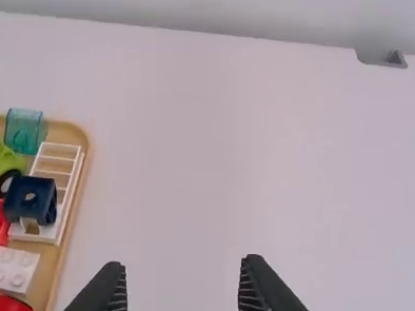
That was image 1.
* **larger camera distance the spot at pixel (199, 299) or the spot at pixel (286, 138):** the spot at pixel (286, 138)
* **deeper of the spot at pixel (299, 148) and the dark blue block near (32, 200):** the spot at pixel (299, 148)
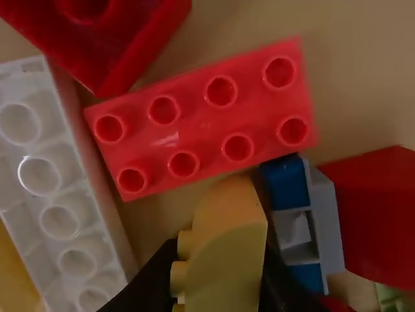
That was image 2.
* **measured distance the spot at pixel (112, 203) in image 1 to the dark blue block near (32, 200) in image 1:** 8 centimetres
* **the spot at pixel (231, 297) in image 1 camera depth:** 33 centimetres
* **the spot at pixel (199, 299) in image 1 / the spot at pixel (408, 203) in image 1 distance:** 23 centimetres
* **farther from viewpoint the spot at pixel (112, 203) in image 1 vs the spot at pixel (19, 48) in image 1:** the spot at pixel (19, 48) in image 1
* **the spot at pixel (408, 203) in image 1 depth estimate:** 41 centimetres
